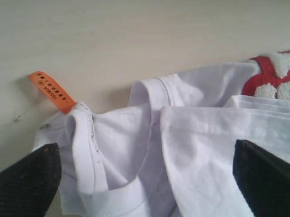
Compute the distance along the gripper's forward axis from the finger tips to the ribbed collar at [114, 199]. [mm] around 20 mm
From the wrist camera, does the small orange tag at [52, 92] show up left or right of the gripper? left
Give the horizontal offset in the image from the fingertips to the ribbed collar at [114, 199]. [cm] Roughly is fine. 2 cm to the left
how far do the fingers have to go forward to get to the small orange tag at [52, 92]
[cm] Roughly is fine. around 8 cm
